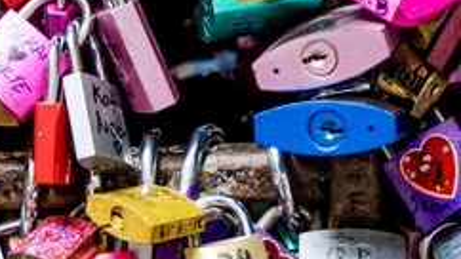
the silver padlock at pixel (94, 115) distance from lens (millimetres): 595
